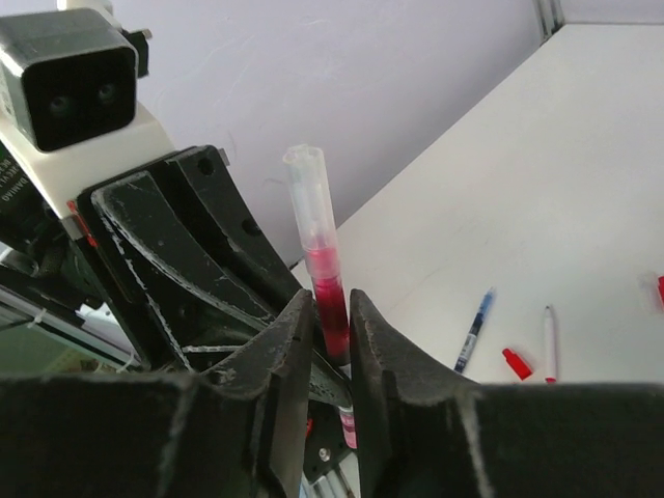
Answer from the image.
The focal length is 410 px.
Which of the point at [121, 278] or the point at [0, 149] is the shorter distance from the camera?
the point at [121, 278]
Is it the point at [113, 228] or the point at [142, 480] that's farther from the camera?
the point at [113, 228]
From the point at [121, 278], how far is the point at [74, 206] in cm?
3.3 cm
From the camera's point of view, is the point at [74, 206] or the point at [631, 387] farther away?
the point at [74, 206]
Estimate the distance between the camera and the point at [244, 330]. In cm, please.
16.7 cm
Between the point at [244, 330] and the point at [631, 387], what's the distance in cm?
14.8 cm
